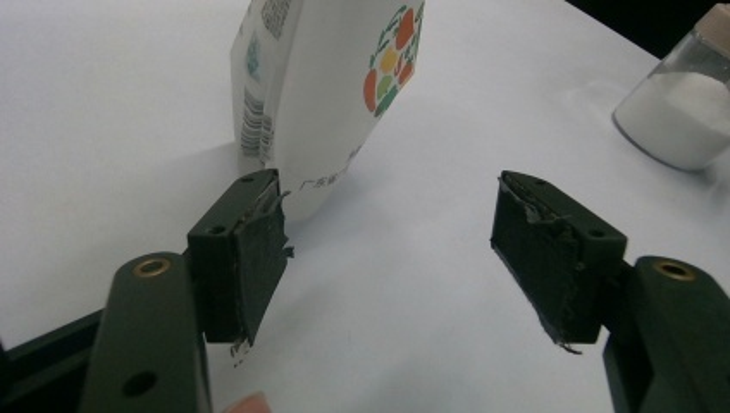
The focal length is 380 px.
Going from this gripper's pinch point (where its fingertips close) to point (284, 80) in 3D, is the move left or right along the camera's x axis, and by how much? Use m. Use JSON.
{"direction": "left", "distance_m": 0.031}

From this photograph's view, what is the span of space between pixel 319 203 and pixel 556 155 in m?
0.177

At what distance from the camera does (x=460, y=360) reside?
134 millimetres

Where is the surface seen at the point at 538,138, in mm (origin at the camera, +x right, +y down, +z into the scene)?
(119, -47, 255)

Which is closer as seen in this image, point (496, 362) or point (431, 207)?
point (496, 362)

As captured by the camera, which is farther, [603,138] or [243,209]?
[603,138]

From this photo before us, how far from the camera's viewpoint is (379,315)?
13.6cm

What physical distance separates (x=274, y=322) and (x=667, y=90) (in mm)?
314

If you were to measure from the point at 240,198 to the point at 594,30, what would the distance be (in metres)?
0.567

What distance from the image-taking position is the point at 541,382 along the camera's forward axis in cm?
13.7

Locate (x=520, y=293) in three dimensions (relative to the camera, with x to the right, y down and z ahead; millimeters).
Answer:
(68, 38, 162)

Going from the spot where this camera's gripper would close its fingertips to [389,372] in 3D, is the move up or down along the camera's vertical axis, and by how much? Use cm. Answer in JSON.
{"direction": "down", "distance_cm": 5.3}

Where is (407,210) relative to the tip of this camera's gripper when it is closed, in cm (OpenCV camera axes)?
(1.0, 0.0, 6.3)

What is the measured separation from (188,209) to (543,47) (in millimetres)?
382

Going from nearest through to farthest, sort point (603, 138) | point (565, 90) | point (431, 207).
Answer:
point (431, 207) < point (603, 138) < point (565, 90)

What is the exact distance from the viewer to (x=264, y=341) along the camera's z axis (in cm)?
11.8

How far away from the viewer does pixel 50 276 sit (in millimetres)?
112

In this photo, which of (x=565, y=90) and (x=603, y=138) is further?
(x=565, y=90)

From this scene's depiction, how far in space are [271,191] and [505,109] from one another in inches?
8.85

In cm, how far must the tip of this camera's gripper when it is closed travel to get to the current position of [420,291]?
4.9

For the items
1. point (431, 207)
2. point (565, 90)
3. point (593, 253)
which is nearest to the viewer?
point (593, 253)

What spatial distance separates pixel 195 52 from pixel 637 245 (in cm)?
27.0

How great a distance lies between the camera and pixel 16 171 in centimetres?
13.0

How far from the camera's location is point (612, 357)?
69 millimetres

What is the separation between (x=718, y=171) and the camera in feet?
1.013

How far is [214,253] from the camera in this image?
0.231 feet

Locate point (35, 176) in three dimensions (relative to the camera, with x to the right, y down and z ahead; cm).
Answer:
(-11.7, -1.1, 13.1)
